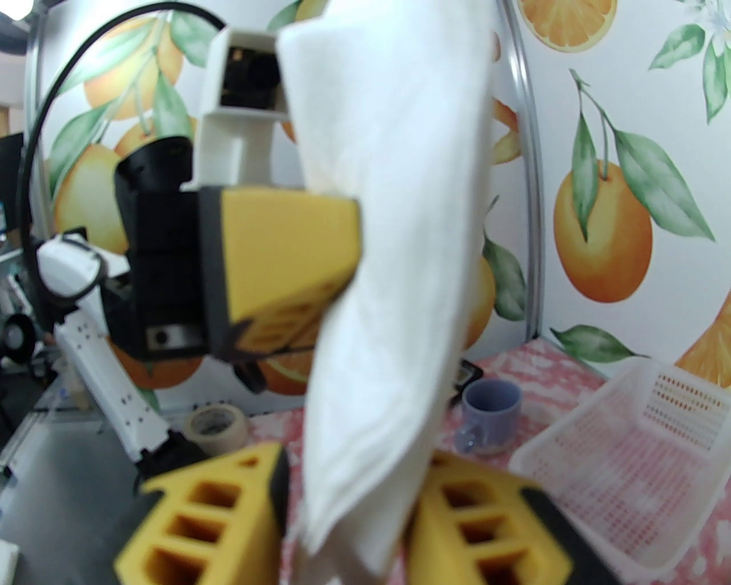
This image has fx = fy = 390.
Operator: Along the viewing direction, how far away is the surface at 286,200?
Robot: That's 8.6 cm.
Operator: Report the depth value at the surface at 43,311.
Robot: Close to 34.2 cm.
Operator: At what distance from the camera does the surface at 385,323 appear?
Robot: Approximately 6.5 cm.
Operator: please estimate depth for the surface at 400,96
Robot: About 6.1 cm from the camera.
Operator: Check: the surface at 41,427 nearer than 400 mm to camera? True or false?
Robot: false
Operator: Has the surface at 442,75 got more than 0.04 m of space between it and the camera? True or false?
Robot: true
